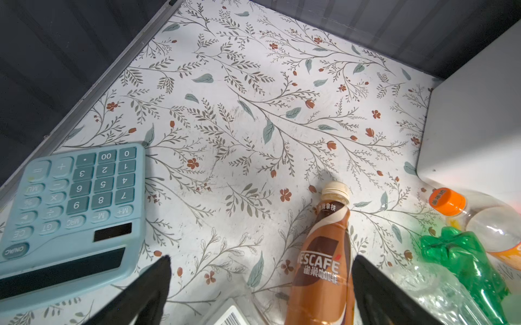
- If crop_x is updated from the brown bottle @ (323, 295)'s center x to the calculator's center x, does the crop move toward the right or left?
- left
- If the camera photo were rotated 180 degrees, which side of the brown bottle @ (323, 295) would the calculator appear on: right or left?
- right
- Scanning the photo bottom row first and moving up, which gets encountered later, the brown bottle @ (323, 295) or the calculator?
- the calculator
